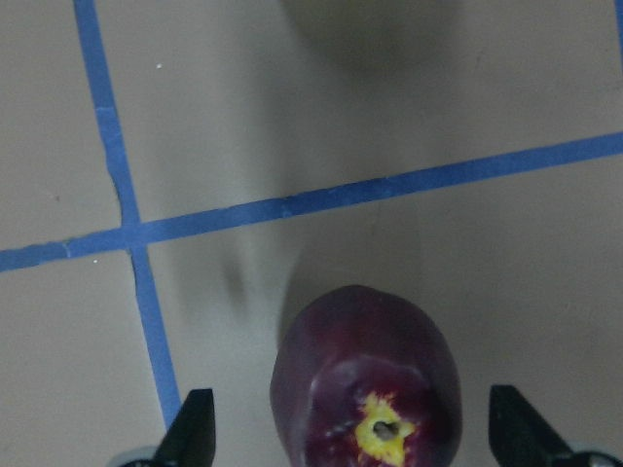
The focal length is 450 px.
[INFO] Image-frame vertical shift to point the fingers at the red apple @ (364, 384): Up
